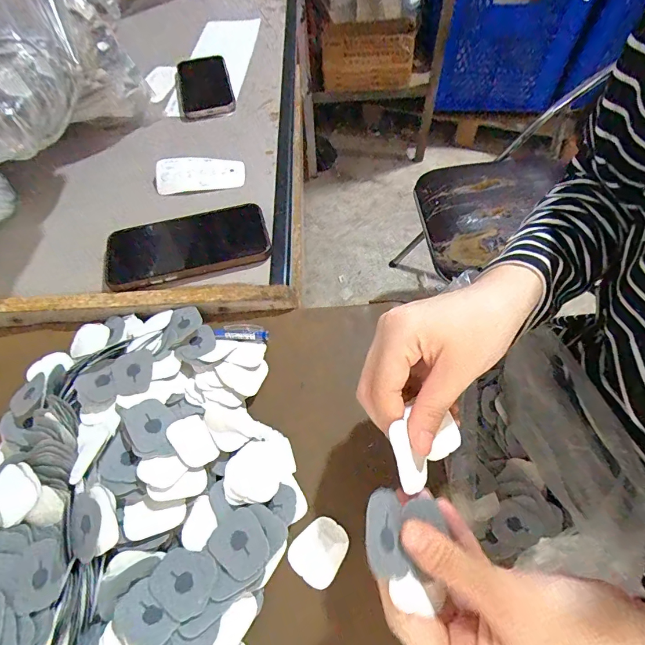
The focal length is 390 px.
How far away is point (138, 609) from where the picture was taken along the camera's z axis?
23.7 centimetres

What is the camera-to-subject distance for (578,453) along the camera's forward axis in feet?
1.074

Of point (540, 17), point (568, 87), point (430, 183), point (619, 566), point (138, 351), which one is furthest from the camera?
point (568, 87)

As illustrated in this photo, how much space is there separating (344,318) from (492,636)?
0.240 metres

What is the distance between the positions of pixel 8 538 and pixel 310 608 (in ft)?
0.672

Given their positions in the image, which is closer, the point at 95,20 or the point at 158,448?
the point at 158,448

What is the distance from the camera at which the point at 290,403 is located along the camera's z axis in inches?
12.74

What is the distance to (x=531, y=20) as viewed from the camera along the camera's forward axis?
1249 mm

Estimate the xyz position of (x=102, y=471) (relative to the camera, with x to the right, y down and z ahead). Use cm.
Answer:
(-14.9, 10.1, 26.5)

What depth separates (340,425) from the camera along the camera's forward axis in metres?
0.311

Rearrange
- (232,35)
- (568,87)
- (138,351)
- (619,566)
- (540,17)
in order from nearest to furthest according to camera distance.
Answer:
1. (619,566)
2. (138,351)
3. (232,35)
4. (540,17)
5. (568,87)

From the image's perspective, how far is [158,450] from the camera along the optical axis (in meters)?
0.279

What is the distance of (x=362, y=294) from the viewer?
1294mm

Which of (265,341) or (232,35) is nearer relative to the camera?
(265,341)

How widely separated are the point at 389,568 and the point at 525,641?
6.1 cm

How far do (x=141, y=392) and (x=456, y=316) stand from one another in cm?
24.1

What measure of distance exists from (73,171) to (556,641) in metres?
0.621

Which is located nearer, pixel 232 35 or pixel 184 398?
pixel 184 398

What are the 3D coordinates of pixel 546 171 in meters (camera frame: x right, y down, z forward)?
(0.523, -0.353, 0.914)

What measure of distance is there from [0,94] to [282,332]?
0.985 feet

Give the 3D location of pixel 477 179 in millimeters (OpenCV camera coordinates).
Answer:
(379, -349, 954)

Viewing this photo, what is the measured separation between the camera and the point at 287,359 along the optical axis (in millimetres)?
343

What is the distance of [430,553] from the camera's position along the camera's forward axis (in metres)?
0.195
